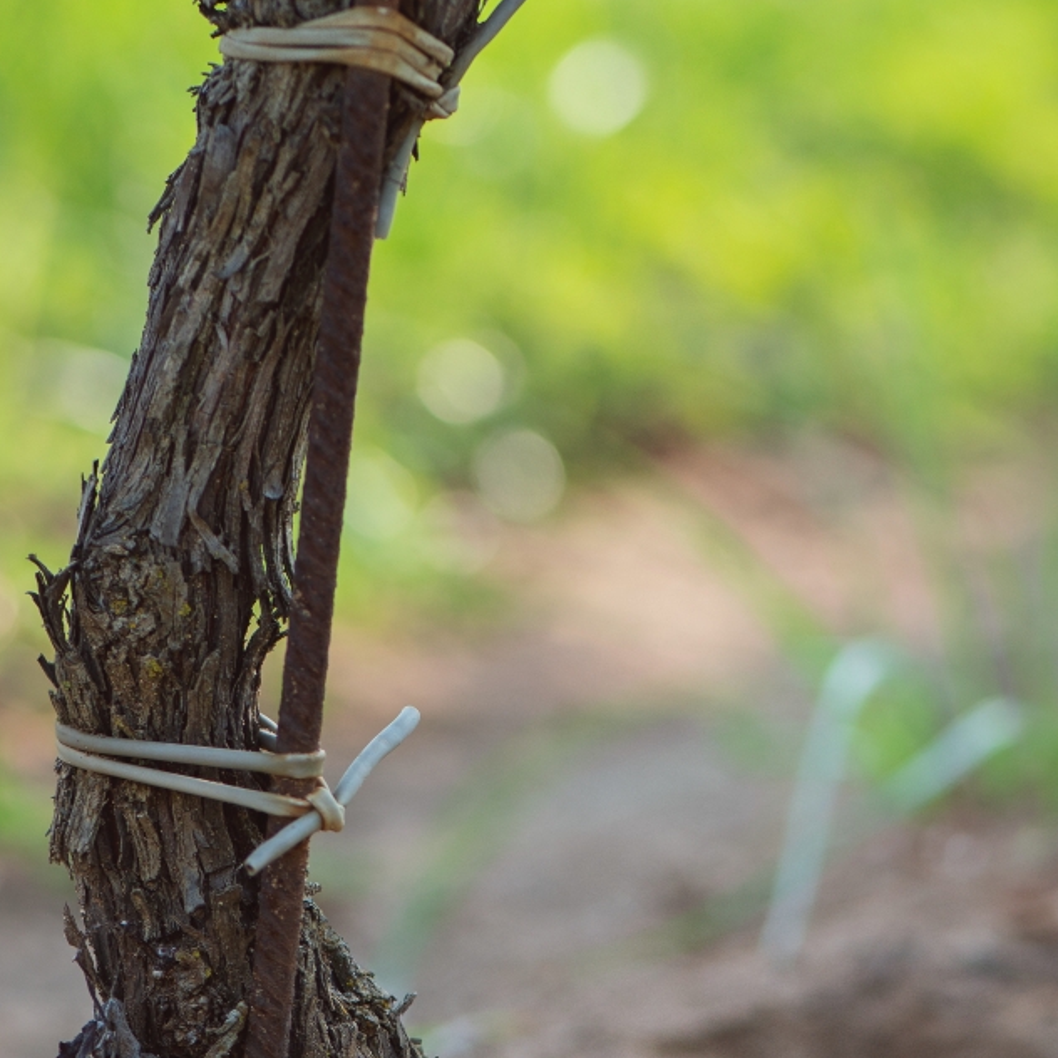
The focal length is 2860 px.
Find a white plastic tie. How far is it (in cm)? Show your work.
Pixel: (240, 759)
Endpoints: (61, 759), (355, 787)
Apparent span = √((355 - 61)² + (787 - 759)²) = 295 px
True span ≈ 5.9 cm
Distance from the camera = focal length × true span / apparent span = 2860 × 5.9 / 295 = 57.2 cm
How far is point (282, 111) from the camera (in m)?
0.573
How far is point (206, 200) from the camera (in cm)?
57.5
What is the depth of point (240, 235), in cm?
57.4
